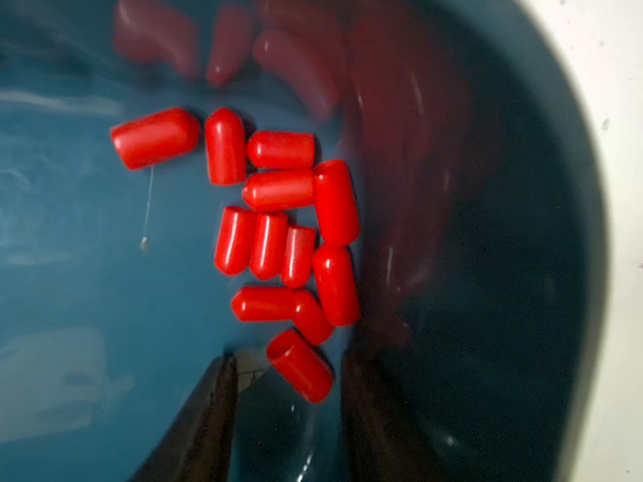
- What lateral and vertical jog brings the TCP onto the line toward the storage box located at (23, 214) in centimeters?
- Left by 6.7 cm / up by 4.9 cm.
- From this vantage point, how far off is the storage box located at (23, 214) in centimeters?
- Roughly 8.0 cm.
